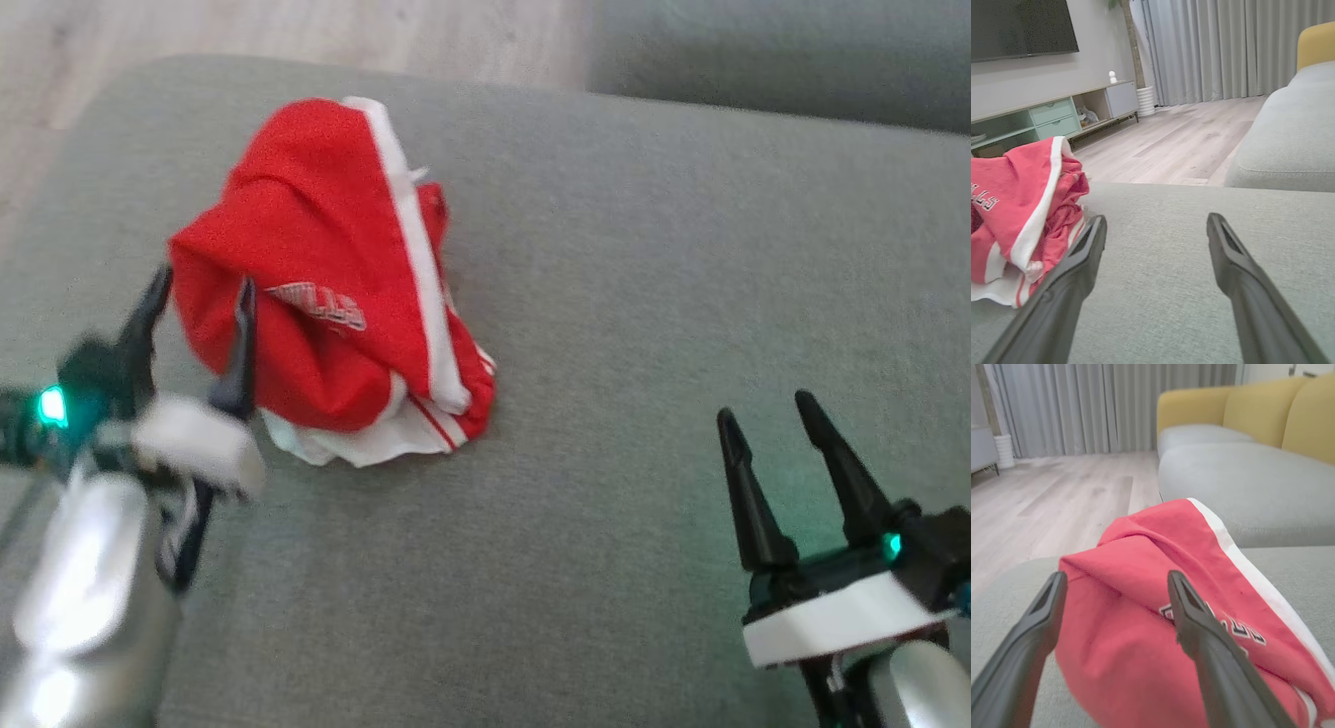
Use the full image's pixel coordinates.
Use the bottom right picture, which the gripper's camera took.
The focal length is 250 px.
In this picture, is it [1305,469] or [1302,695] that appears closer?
[1302,695]

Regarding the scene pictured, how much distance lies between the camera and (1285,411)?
4.865 ft

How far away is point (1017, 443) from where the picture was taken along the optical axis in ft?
10.625

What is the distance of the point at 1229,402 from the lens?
7.709ft

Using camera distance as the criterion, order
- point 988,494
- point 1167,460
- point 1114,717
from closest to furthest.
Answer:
point 1114,717
point 1167,460
point 988,494

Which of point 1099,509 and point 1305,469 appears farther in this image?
point 1099,509

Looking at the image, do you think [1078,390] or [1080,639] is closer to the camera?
[1080,639]

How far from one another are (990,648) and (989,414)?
3.169m

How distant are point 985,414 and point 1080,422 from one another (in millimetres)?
1119

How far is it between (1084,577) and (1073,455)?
11.762 ft

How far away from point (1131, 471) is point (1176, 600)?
242.7 cm

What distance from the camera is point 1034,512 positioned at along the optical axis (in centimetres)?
154.5

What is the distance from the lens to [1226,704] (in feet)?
0.203

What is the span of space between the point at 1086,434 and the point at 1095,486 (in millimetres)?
1662

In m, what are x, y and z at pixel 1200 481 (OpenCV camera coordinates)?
(0.150, -0.207, 0.854)

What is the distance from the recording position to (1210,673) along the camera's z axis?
71mm

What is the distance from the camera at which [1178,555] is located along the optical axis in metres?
0.189

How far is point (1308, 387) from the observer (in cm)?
132.5

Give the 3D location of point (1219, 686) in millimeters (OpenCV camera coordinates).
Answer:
(17, 36, 66)

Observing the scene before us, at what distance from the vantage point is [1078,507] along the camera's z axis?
1619 millimetres

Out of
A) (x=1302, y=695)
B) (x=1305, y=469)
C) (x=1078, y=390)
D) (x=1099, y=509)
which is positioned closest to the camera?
(x=1302, y=695)

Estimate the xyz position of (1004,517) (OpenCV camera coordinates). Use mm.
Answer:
(-937, -187, 1489)

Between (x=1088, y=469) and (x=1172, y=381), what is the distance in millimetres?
1565
